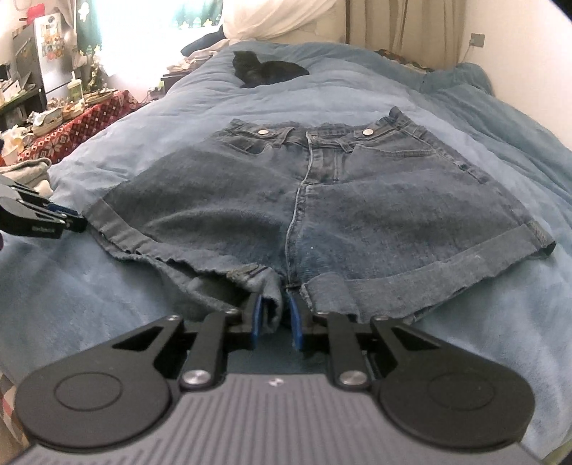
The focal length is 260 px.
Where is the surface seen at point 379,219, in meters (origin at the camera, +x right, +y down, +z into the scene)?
(0.080, -0.011, 0.216)

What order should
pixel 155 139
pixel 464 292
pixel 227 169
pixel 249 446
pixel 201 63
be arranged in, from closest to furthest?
pixel 249 446 → pixel 464 292 → pixel 227 169 → pixel 155 139 → pixel 201 63

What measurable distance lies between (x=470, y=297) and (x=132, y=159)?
0.500 meters

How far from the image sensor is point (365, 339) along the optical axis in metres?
0.082

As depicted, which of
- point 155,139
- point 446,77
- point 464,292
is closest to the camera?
point 464,292

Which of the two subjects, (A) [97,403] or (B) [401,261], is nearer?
(A) [97,403]

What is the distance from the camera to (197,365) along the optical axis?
0.061 meters

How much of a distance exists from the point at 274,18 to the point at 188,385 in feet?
6.289

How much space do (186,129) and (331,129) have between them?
292 millimetres

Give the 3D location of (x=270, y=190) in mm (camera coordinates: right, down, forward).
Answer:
(-16, -43, 269)

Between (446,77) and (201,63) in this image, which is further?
(201,63)

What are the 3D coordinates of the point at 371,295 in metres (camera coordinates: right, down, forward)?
(0.058, 0.042, 0.170)

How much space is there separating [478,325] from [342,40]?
1779 mm

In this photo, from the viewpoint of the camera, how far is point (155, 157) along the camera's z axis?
15.22 inches

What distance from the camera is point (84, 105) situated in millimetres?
1038

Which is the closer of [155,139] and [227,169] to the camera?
[227,169]

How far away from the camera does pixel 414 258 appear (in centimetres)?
19.2

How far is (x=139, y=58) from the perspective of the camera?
168.7 centimetres

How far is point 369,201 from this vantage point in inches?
8.88

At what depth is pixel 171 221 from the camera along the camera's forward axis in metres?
0.214

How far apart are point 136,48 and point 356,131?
236.2 cm

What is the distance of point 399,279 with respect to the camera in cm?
17.9

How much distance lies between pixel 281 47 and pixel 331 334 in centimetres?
160.0
